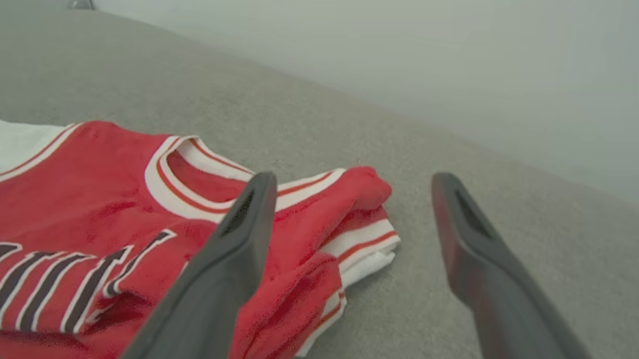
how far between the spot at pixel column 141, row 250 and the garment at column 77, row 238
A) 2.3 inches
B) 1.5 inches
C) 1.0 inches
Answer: A) 2.3 inches
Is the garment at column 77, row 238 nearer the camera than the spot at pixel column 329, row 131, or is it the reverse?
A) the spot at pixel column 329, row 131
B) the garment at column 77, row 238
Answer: B) the garment at column 77, row 238
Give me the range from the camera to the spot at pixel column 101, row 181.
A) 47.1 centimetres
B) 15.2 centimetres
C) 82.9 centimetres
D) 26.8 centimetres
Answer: D) 26.8 centimetres
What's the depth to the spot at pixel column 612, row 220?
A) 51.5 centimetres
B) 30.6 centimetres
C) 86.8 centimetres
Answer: B) 30.6 centimetres
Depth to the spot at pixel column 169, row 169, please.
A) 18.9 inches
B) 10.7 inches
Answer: B) 10.7 inches
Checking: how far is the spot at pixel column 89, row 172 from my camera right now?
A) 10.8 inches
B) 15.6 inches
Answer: A) 10.8 inches
